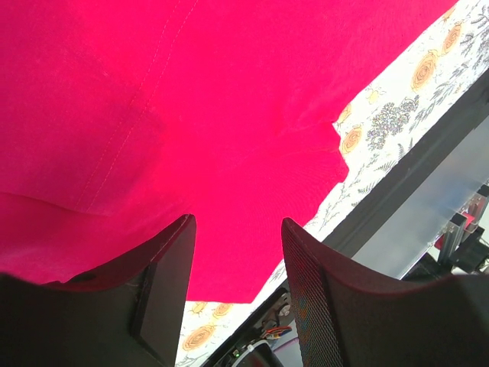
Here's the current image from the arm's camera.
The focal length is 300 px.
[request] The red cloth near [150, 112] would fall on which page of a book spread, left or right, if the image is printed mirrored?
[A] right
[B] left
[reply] A
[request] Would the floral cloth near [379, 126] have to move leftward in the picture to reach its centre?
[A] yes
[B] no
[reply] A
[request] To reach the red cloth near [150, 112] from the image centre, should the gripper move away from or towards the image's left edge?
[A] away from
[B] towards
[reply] B
